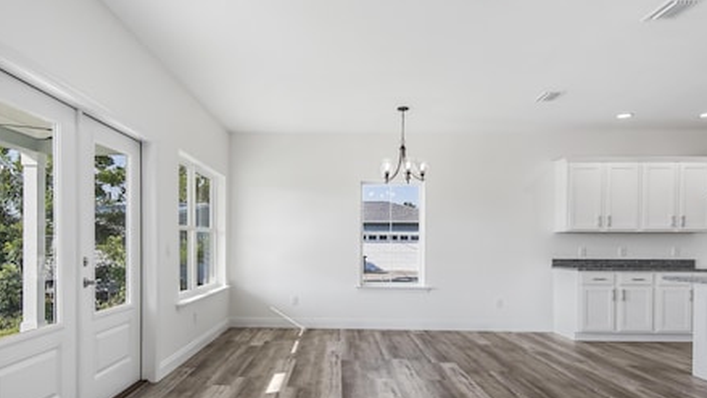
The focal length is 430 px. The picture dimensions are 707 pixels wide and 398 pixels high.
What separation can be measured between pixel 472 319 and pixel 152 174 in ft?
14.6

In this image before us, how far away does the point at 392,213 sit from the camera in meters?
6.06

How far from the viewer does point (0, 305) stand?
2015 millimetres

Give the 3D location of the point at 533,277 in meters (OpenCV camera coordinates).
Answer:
(2.42, 1.08, 5.92)

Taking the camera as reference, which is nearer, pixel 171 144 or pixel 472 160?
pixel 171 144

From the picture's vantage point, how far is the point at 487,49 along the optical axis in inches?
135

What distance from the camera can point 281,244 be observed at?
5.82 metres

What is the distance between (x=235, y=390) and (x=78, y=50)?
8.63ft

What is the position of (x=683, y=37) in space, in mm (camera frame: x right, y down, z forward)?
(2355, -1144, 3285)

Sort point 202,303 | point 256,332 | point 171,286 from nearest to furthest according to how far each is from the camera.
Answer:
point 171,286 < point 202,303 < point 256,332

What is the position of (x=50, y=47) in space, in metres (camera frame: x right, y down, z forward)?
(-1.61, -0.80, 2.22)

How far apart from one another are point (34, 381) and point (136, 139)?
6.33 feet

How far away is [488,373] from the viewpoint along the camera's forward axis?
397cm

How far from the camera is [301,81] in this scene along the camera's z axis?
4020 mm

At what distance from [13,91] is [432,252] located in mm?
4895

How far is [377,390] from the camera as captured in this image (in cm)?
341

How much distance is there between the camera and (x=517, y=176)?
601 cm

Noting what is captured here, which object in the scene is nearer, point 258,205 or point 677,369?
point 677,369

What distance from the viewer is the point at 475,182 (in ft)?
19.7

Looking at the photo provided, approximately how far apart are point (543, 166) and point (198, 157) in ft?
14.7

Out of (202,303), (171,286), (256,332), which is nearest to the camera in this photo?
(171,286)

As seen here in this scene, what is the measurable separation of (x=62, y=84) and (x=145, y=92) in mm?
1074
